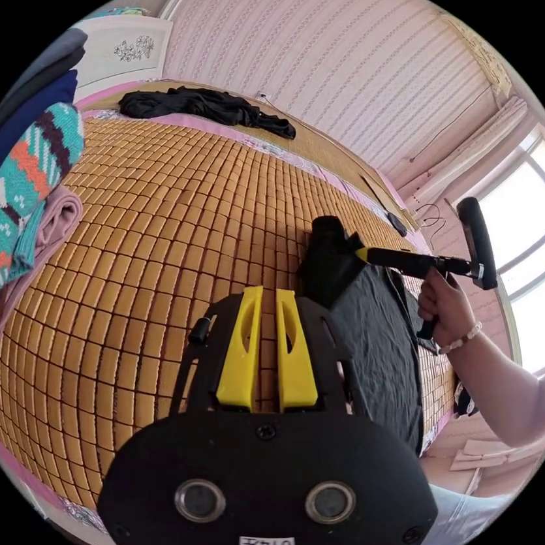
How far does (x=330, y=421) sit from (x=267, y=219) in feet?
1.143

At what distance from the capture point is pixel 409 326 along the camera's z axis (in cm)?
41.1

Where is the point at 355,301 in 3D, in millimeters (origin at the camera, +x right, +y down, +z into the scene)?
(174, 58, 358)

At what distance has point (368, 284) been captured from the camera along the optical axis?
409 millimetres

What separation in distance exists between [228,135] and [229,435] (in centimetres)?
68.7

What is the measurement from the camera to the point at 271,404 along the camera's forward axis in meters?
0.190

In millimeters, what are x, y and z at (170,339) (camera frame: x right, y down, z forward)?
(-116, 74, 180)

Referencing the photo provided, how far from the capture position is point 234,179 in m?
0.376

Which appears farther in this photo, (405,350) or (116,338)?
(405,350)

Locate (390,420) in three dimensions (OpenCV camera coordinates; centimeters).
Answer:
(24.0, 29.1, 24.5)

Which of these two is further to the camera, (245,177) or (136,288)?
(245,177)

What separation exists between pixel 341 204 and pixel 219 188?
1.339ft

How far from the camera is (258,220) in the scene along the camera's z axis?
34.2 cm

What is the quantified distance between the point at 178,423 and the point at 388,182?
200.5 cm

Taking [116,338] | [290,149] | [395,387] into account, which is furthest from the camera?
[290,149]

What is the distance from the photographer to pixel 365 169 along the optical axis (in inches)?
45.60

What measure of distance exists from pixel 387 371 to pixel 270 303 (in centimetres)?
29.4

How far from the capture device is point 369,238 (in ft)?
1.786

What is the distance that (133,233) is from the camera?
8.49 inches

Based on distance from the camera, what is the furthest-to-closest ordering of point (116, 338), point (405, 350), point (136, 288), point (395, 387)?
point (405, 350)
point (395, 387)
point (136, 288)
point (116, 338)

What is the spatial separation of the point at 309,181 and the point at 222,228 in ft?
1.301

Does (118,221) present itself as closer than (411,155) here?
Yes

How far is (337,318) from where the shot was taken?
12.29 inches
